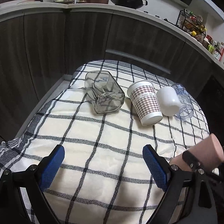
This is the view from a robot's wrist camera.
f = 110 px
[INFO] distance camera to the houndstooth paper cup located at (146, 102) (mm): 216
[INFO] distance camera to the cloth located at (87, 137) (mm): 185
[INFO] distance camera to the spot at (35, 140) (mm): 151
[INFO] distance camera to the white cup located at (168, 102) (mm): 246
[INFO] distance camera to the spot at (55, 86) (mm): 865
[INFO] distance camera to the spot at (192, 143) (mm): 237
